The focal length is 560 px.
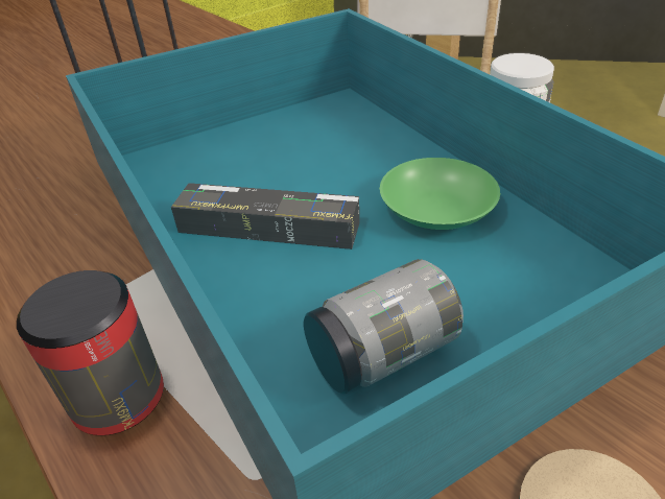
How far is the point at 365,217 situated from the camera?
62.7 centimetres

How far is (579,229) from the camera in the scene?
577mm

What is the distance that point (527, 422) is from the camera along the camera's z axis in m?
0.40

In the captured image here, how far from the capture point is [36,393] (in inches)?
18.52

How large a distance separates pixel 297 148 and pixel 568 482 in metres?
0.52

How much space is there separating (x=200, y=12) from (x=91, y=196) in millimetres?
713

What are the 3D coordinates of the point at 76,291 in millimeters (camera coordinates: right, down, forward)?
(-180, 30, 399)

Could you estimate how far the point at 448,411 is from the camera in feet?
1.06

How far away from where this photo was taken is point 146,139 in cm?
76.8

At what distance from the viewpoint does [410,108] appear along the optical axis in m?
0.76

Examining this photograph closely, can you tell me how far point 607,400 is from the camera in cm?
43.4

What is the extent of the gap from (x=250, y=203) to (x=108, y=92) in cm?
26.7

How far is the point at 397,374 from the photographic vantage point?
18.14 inches

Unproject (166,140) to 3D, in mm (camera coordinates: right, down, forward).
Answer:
(-229, -151, 783)

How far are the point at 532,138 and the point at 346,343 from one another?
32.8cm

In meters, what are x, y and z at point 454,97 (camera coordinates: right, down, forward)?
(0.147, -0.183, 0.676)
